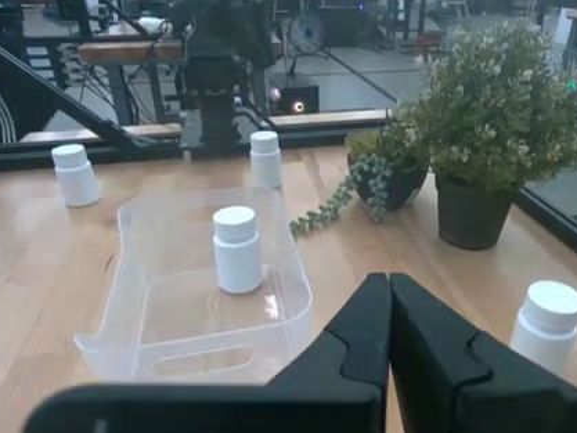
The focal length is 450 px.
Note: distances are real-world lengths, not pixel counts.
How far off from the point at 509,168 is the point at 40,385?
1.296 ft

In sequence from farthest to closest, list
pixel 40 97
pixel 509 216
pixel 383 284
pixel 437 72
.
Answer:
pixel 40 97
pixel 509 216
pixel 437 72
pixel 383 284

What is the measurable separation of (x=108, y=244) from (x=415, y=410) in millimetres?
484

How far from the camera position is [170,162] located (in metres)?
0.718

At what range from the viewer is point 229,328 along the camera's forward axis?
1.222 feet

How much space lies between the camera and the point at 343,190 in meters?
0.529

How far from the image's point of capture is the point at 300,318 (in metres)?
0.264

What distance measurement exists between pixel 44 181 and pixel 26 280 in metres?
0.257

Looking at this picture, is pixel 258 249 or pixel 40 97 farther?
pixel 40 97

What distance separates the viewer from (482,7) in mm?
3945

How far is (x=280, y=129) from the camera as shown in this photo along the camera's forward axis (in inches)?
30.66

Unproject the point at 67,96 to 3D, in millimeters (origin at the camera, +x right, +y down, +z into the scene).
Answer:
(-311, -171, 670)

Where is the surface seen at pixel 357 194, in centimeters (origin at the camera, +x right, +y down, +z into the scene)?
(8.5, -2.7, 53.5)

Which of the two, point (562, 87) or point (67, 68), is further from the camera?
point (67, 68)

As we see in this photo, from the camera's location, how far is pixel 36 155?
0.705 m

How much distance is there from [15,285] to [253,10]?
0.386 m

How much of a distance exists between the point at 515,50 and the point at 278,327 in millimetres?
299

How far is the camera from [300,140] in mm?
754

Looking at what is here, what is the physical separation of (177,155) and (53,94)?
7.22 inches

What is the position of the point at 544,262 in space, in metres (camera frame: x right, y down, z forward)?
(0.263, 0.047, 0.426)

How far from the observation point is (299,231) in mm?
507

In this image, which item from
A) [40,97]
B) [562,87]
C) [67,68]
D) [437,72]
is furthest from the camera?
[67,68]

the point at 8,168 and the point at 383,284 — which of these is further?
the point at 8,168
